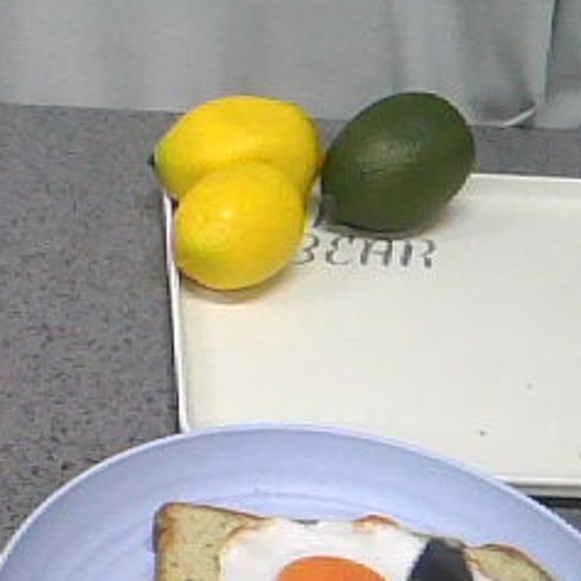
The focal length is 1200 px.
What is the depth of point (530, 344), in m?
0.57
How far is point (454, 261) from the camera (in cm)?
62.8
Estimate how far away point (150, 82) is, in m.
0.75
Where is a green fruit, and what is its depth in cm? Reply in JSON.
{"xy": [403, 155], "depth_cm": 60.7}
